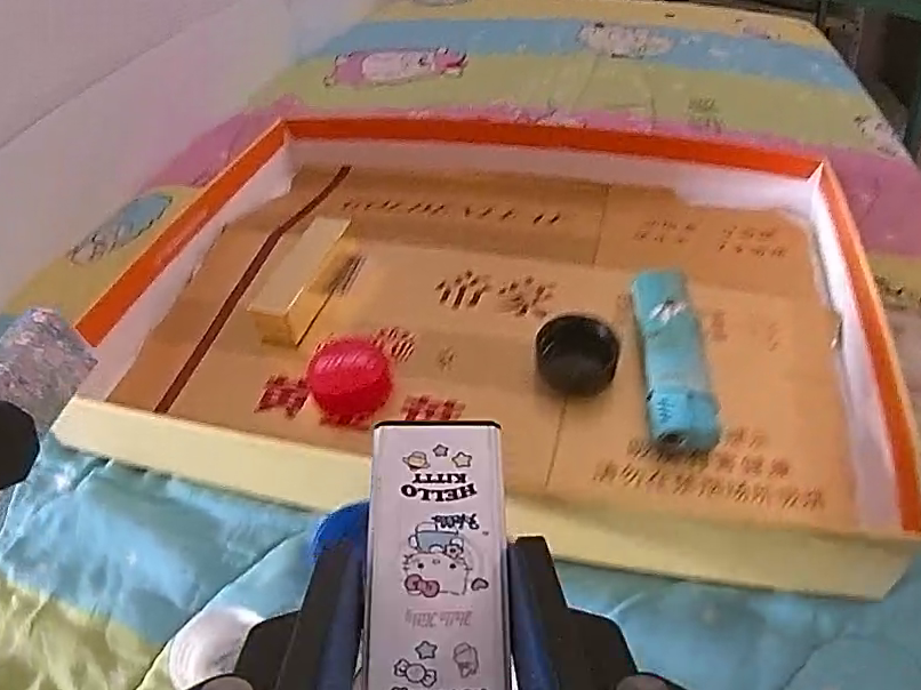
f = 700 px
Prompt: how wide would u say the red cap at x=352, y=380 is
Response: 2.9 centimeters

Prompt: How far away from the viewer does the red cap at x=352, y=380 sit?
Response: 24.2 centimeters

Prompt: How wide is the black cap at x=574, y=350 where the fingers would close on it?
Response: 3.0 centimeters

